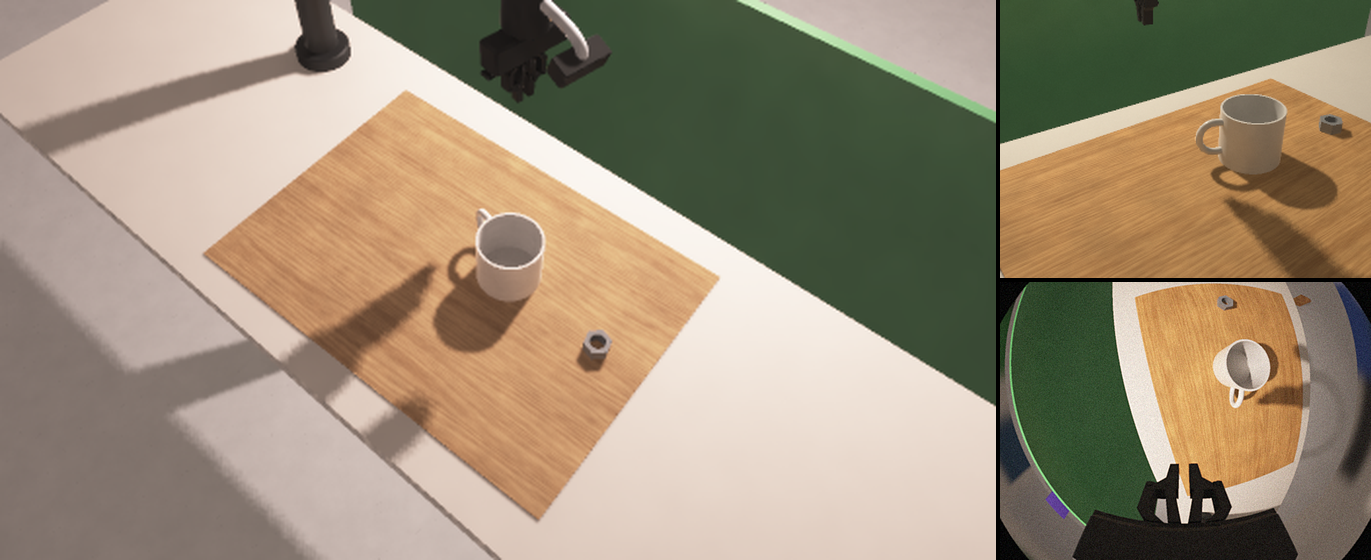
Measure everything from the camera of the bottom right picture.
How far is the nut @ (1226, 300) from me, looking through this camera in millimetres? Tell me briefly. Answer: Looks like 191 mm.
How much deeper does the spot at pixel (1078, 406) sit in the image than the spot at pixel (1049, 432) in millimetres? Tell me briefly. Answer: That's about 145 mm.
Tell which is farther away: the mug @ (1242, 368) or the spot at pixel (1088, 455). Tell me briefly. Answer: The spot at pixel (1088, 455) lies farther out.
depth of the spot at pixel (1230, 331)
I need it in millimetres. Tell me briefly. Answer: It's roughly 225 mm from the lens.
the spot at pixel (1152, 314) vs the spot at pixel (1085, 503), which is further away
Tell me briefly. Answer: The farther one is the spot at pixel (1085, 503).
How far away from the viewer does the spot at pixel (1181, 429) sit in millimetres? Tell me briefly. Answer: The spot at pixel (1181, 429) sits about 295 mm away.
